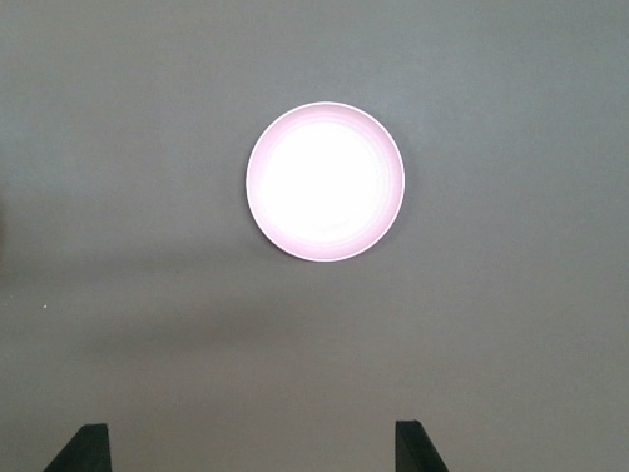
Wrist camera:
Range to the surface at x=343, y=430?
26.7 inches

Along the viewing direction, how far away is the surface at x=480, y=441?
27.1 inches

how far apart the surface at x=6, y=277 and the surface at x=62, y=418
8.5 inches

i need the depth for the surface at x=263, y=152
23.9 inches

